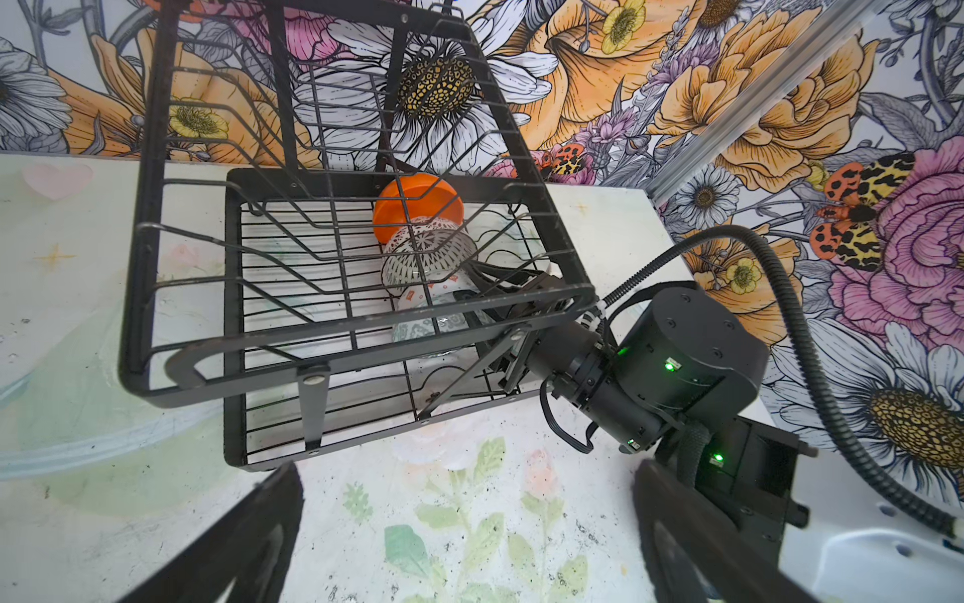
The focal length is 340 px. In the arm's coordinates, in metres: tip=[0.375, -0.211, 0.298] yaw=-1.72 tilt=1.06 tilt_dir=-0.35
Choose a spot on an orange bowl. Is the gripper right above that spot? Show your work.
Orange bowl: pixel (430, 193)
Going straight down, the gripper lands at: (369, 510)
Offset right in the image ≈ 0.014 m
Offset up in the image ≈ 0.282 m
Image right, in the arm's axes = (cos(yaw), sin(yaw)) = (cos(-1.72), sin(-1.72)) = (-0.149, -0.989)
Image up, in the arm's axes = (-sin(yaw), cos(yaw)) = (0.989, -0.149)
Move = offset right × image right + offset up × image up = 0.014 × (-0.149, -0.989) + 0.282 × (0.989, -0.149) = (0.277, -0.056) m
Target = tip + move = (0.375, -0.211) + (0.277, -0.056) = (0.652, -0.267) m
Distance to move = √(0.277² + (-0.056)²) = 0.283 m
Lined up (within 0.02 m)? 0.283 ≥ 0.02, so no
